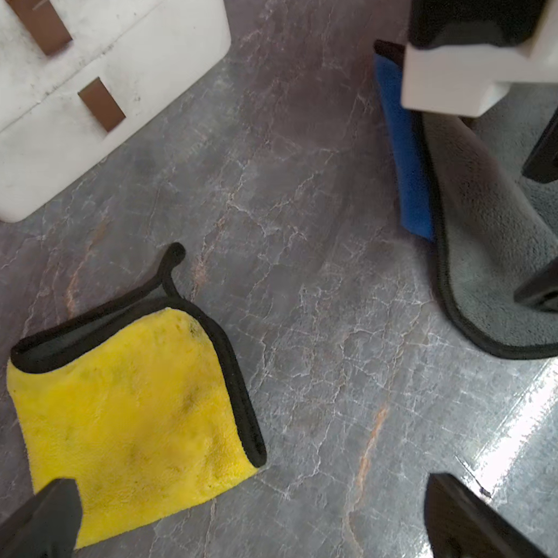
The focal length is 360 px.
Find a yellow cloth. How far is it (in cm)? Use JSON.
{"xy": [128, 417], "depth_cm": 25.9}
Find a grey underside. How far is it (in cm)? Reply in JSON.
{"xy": [516, 219], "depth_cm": 25.2}
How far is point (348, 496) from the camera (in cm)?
24.4
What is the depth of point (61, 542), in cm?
8.7
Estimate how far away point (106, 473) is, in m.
0.251
